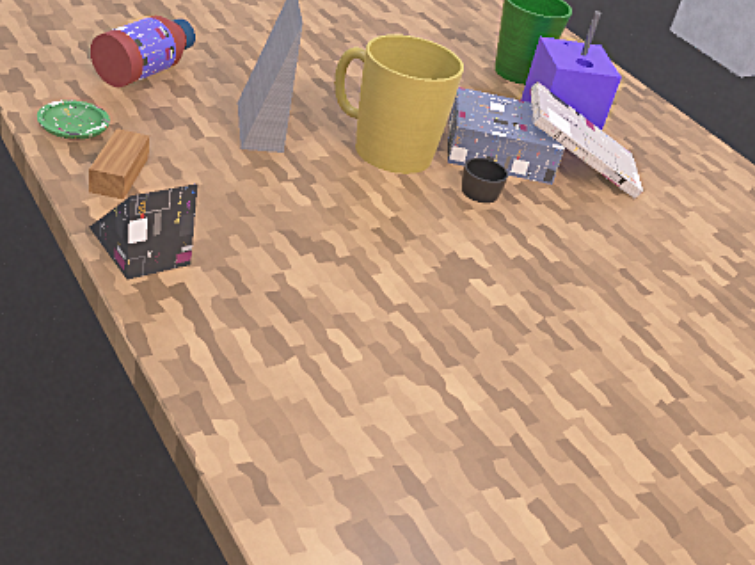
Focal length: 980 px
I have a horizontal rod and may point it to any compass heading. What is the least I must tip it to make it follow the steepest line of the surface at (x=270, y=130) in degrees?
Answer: About 90°
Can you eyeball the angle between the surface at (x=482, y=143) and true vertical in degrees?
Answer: About 1°
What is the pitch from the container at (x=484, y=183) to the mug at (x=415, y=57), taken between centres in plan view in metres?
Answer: About 0.093 m
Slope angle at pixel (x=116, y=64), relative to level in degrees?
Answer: About 90°
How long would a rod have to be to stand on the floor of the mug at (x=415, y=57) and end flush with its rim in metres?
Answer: About 0.094 m
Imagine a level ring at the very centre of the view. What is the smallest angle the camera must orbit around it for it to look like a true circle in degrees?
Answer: About 53°
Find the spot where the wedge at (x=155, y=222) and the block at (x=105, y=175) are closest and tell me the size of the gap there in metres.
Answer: About 0.026 m
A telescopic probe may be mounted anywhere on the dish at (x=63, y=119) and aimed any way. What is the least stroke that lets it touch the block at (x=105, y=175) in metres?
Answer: About 0.019 m
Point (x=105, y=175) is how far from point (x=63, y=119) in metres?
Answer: About 0.117 m
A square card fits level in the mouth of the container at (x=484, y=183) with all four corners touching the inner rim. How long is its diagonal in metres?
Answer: About 0.037 m
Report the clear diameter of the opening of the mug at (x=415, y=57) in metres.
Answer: About 0.083 m
